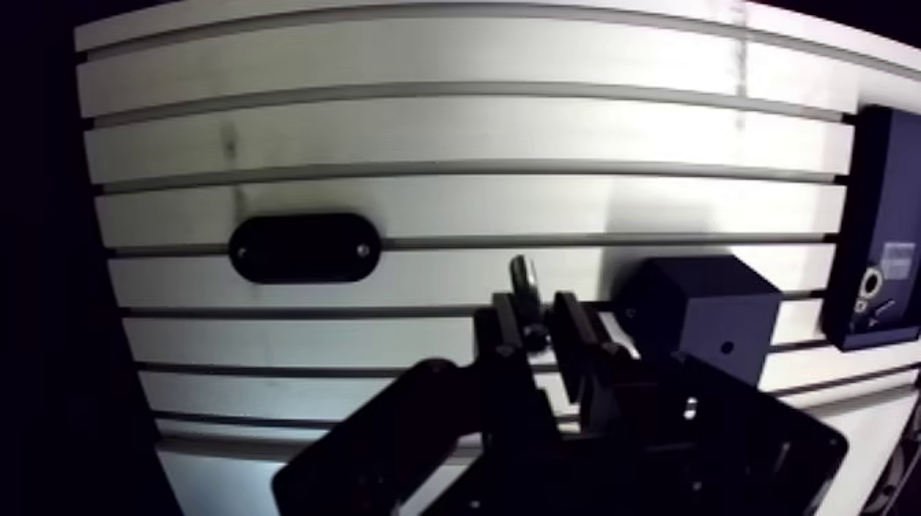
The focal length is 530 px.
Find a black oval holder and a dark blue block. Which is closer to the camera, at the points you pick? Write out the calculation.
Black oval holder: at (303, 247), depth ≈ 32.9 cm
Dark blue block: at (699, 323), depth ≈ 29.1 cm
Depths: 29.1 < 32.9
Closer to the camera: dark blue block
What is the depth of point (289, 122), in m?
0.315
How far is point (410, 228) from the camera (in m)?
0.342
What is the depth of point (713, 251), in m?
0.350
